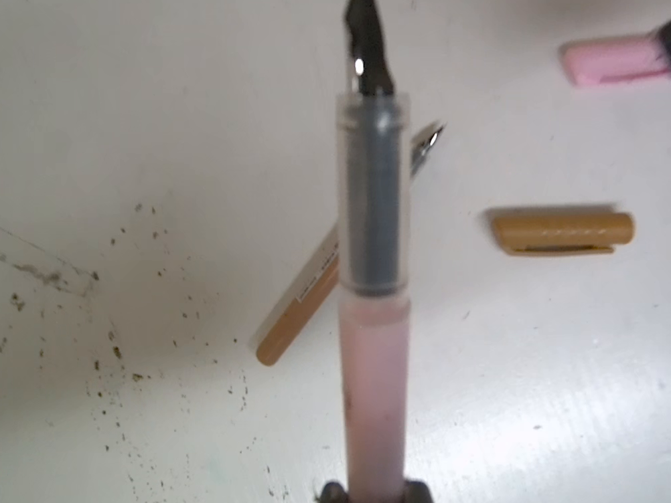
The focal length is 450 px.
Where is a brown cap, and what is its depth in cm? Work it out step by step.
Location: (571, 231)
Endpoints: (493, 234), (634, 230)
Apparent span = √((634 − 493)² + (234 − 230)²) = 141 px
Actual span ≈ 5.8 cm
Distance = focal length × actual span / apparent span = 450 × 5.8 / 141 = 18.5 cm
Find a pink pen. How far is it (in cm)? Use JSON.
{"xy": [374, 412], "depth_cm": 7.7}
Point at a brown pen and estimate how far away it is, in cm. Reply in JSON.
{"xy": [317, 281], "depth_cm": 19.5}
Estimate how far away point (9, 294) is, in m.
0.197
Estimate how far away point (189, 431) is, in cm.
19.6
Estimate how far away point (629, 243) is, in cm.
19.5
